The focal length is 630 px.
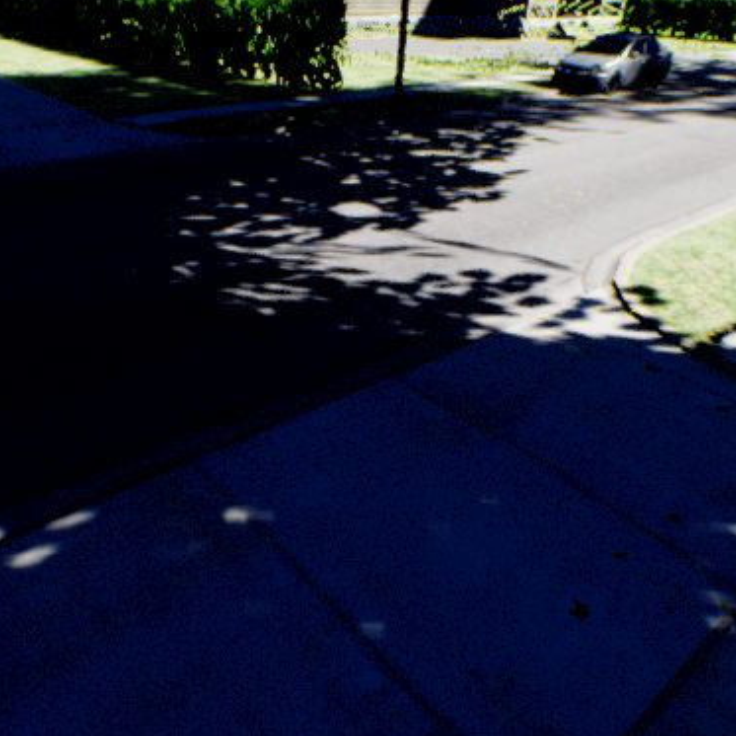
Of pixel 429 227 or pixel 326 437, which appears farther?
pixel 429 227

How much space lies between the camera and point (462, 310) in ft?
23.9

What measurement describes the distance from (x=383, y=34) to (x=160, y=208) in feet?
114

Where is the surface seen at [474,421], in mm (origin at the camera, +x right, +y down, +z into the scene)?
(882, 461, 5388)

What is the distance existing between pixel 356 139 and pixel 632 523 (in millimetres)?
12202

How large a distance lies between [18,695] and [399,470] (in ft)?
9.16

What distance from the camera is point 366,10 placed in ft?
117

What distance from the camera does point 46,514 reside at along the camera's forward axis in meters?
4.17

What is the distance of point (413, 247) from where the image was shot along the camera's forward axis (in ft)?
29.2

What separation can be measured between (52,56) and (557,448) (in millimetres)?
28175

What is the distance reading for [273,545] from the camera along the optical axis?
4018 millimetres

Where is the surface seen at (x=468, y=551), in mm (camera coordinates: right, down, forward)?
(647, 1210, 4140)

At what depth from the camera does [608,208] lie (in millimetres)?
11021

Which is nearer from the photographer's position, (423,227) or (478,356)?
(478,356)

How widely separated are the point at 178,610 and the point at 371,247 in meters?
6.21

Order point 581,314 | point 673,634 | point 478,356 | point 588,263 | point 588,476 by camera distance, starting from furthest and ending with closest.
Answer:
point 588,263 > point 581,314 > point 478,356 > point 588,476 > point 673,634

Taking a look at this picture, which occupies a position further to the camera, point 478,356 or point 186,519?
point 478,356

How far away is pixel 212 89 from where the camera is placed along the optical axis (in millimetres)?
19802

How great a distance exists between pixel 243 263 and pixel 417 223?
2986mm

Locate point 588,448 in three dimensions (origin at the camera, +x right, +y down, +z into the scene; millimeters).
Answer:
(1747, 658, 5147)

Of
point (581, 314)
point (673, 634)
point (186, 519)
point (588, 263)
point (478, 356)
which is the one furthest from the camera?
point (588, 263)

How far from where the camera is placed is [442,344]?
21.6ft

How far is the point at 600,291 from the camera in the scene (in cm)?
797
